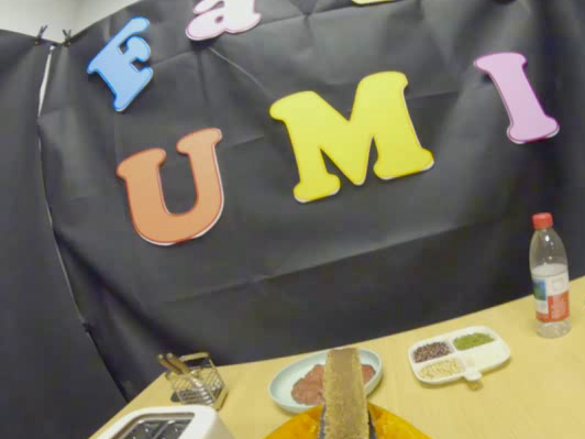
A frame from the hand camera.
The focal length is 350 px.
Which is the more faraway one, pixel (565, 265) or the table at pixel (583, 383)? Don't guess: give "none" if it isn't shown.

pixel (565, 265)

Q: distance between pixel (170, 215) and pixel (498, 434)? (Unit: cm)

88.5

